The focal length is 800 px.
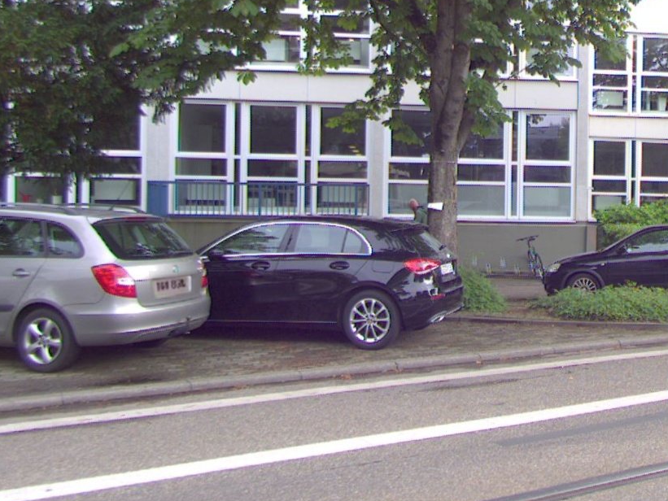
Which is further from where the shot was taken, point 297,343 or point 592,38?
point 592,38

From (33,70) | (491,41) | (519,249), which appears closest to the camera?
(491,41)

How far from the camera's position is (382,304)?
892cm

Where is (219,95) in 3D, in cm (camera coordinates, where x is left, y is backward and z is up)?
(285, -2164, 388)

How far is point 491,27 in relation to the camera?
1061 cm

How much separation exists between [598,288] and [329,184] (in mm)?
11538

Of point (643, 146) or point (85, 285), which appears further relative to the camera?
point (643, 146)

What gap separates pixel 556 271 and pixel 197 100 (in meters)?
13.6

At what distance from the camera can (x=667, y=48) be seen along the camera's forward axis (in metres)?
27.2

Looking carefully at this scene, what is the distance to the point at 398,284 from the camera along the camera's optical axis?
8836mm

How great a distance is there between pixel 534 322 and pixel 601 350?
6.35 feet

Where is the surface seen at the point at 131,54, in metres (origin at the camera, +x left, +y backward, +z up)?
(3.08, -13.37, 2.98)

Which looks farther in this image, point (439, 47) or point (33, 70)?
point (33, 70)

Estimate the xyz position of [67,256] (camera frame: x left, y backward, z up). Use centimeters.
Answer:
(239, -811, -4)

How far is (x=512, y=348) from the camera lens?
8764 millimetres

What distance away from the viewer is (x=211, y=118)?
2679 centimetres

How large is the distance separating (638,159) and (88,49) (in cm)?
2575

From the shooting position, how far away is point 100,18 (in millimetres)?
12760

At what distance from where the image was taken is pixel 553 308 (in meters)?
10.8

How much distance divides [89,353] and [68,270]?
1.22 metres

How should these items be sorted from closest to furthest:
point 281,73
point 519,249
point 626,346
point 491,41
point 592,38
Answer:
1. point 626,346
2. point 491,41
3. point 592,38
4. point 519,249
5. point 281,73

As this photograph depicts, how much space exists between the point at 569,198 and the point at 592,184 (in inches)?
478

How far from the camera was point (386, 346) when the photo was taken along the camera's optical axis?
887 centimetres
